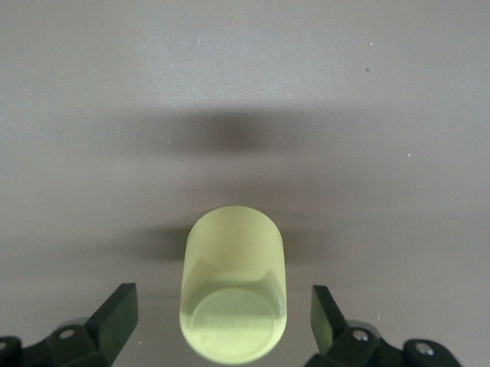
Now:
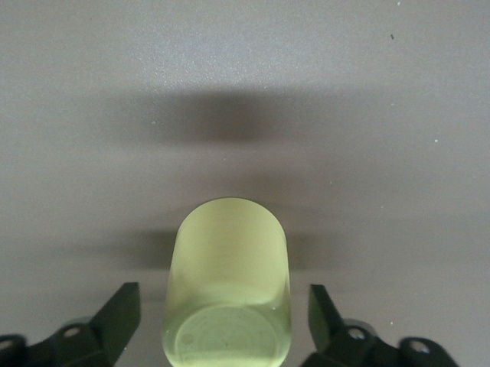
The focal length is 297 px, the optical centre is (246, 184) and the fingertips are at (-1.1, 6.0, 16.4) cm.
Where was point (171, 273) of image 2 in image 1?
[185, 267]
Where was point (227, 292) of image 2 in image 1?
[232, 281]
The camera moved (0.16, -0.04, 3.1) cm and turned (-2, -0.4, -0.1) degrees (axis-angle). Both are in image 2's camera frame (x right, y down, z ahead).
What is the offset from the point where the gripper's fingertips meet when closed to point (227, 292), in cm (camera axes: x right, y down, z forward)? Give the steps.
Same point in image 1: (232, 281)
Lens distortion: small
With the camera's turn undone = (232, 281) rotated by (2, 0.4, 0.1) degrees = (234, 270)
Shift in y = 270 - 292 = -22 px
Pixels from centre = 270 - 184 = 86 px
Depth = (focal length * move down - pixels from centre * move ahead) / shift = (297 * (-0.04) - 86 * 3.1) / (-22) = (-11.88 - 266.6) / (-22) = -278.48 / (-22) = 12.7 cm
Right of the camera = (x - centre x) * depth / focal length = (227 - 246) * 12.7 / 297 = -0.8 cm
Down from the camera = (y - centre y) * depth / focal length = (292 - 184) * 12.7 / 297 = 4.6 cm
Offset = (right, down, depth) - fingertips = (-0.8, 4.6, 12.7) - (-1.1, 6.0, 16.4) = (0.3, -1.4, -3.7) cm
If I closed now, would that point be between the fingertips? maybe
